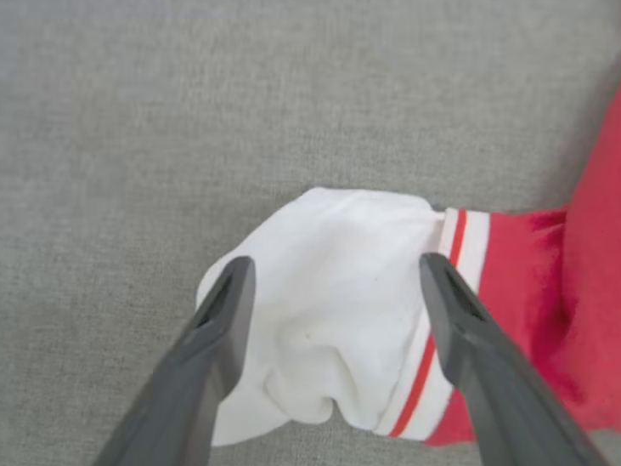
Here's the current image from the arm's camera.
farther from viewpoint the spot at (519, 76) vs the spot at (96, 423)	The spot at (519, 76)
the spot at (512, 393) camera distance	7 centimeters
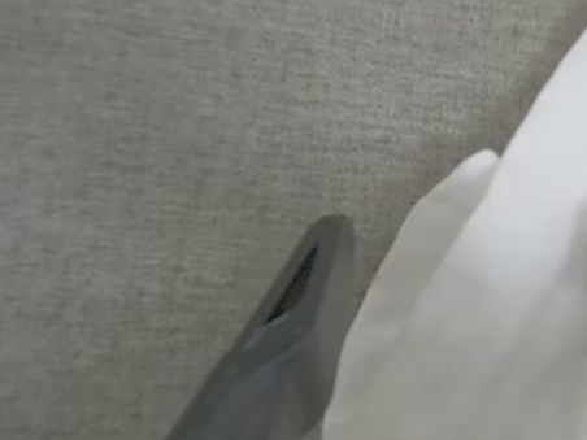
the spot at (65, 143) camera distance	12 centimeters
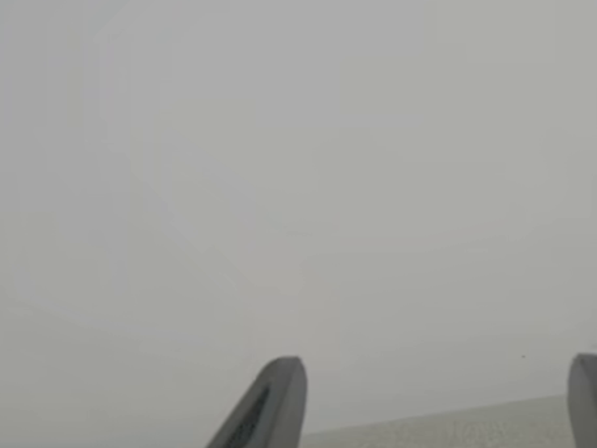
the spot at (21, 343) camera distance	63 centimeters
